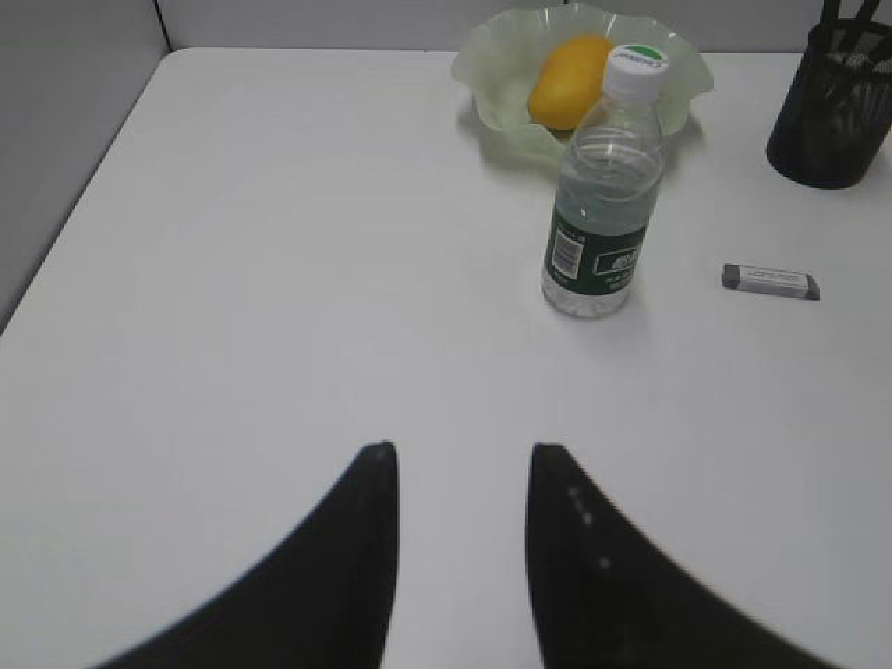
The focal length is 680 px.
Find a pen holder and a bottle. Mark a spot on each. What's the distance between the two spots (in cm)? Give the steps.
Pen holder: pixel (834, 119), depth ≈ 50.5 cm
Bottle: pixel (611, 167), depth ≈ 37.3 cm
Difference in the image plane ≈ 20.4 cm
Depth difference = 50.5 - 37.3 = 13.2 cm
Distance = sqrt(difference in the image plane^2 + depth difference^2) = sqrt(20.4^2 + 13.2^2) = 24.3 cm
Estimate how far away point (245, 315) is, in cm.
45.6
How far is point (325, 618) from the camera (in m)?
0.07
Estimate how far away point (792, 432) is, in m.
0.40
